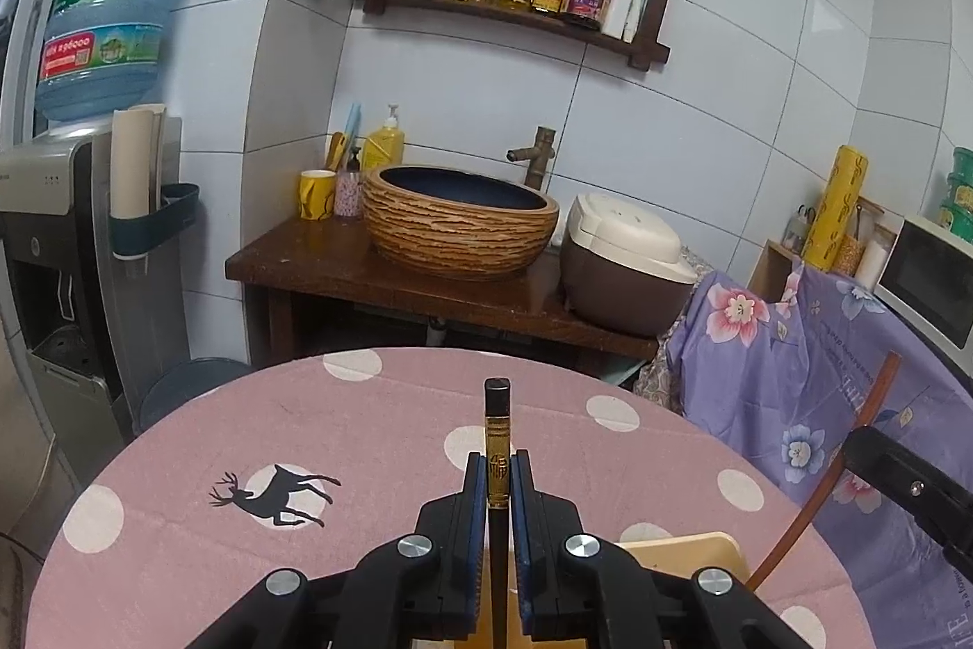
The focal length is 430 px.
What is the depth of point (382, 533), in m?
0.305
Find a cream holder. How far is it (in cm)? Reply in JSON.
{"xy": [679, 550], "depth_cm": 18.5}
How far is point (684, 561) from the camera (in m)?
0.185
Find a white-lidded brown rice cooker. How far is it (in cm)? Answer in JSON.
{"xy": [620, 272], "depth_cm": 62.8}
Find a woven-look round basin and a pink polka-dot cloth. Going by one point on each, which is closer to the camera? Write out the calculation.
Woven-look round basin: pixel (460, 230), depth: about 65.2 cm
Pink polka-dot cloth: pixel (359, 432), depth: about 38.9 cm
Depths: 38.9 < 65.2
Closer: pink polka-dot cloth
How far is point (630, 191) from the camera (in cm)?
102.2
